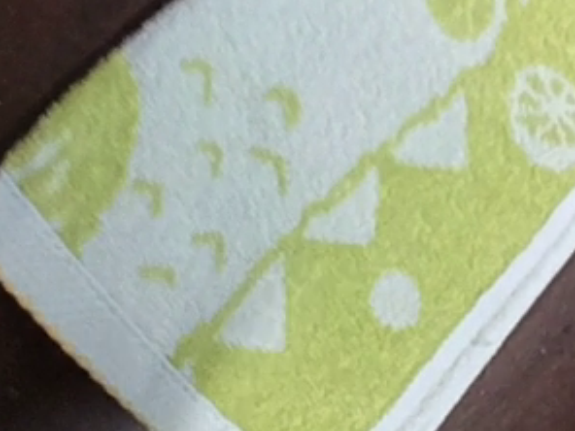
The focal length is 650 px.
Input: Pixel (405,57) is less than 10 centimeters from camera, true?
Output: no
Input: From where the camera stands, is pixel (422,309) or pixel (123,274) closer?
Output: pixel (123,274)
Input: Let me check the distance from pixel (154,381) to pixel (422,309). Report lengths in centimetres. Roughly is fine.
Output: 7
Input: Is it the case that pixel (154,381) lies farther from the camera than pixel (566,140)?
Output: no
